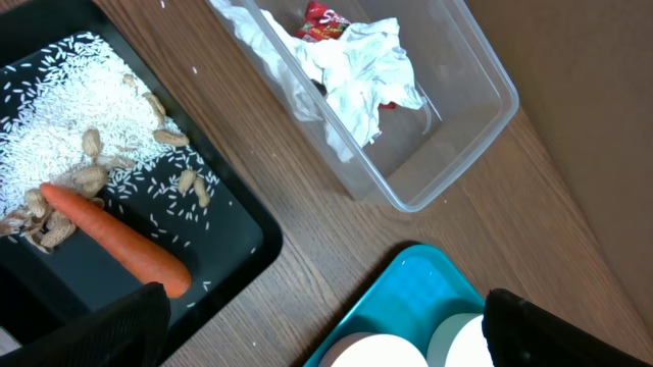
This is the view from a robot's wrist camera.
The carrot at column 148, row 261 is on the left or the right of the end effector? Left, I think.
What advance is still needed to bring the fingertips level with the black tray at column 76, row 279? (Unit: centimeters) The black tray at column 76, row 279 is 13.5 cm ahead.
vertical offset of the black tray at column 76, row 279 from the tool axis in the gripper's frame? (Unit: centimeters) You'd move 11.5 cm down.
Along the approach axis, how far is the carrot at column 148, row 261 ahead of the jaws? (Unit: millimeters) 139 mm forward.
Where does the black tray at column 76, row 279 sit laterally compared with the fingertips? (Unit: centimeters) For the black tray at column 76, row 279: 20.5 cm left.
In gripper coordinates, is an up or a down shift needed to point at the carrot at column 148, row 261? Move down.
